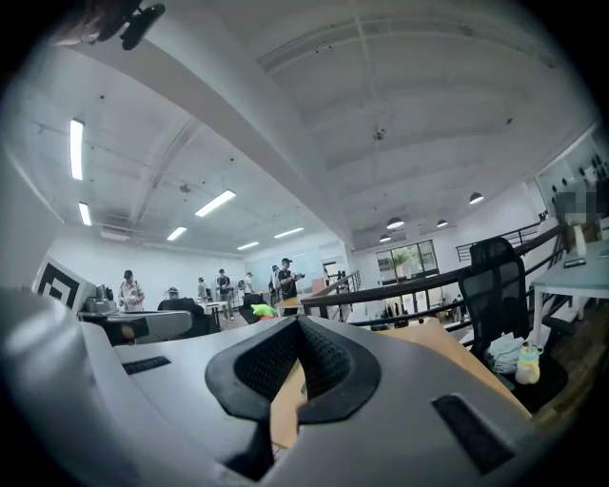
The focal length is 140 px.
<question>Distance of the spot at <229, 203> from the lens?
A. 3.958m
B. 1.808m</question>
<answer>A</answer>
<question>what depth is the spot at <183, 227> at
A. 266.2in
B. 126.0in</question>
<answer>B</answer>
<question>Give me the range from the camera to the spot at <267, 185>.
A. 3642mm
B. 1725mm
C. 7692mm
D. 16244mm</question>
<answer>A</answer>
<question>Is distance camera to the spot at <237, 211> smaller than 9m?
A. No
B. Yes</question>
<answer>B</answer>
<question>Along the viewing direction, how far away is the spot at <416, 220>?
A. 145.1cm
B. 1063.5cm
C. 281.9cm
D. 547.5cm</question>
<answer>D</answer>
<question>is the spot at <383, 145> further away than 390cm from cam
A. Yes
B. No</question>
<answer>B</answer>
